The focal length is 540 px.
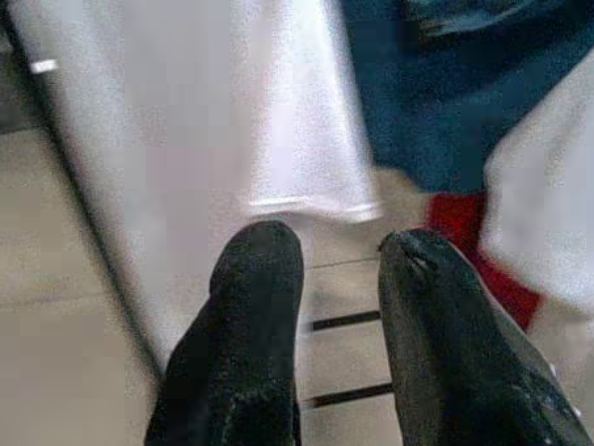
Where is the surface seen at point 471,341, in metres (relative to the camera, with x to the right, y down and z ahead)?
(0.021, 0.015, 0.066)

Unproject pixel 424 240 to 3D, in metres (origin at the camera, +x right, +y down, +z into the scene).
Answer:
(0.020, 0.003, 0.086)

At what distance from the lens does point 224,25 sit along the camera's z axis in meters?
0.425

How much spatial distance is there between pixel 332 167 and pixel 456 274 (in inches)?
14.52

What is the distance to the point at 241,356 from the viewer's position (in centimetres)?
6.4

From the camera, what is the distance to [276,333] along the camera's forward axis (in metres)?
0.069

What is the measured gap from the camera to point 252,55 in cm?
41.8

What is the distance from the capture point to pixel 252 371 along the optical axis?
62mm

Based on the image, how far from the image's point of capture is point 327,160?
43.7 cm

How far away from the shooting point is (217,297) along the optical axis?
0.247 ft

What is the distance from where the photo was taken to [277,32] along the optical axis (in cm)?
38.6

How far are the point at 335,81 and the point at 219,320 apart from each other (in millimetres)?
354

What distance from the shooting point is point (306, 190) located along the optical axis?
456mm

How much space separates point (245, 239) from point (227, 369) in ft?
0.108

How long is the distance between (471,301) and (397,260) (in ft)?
0.053

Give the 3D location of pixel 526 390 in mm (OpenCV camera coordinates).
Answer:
(26, 19, 61)
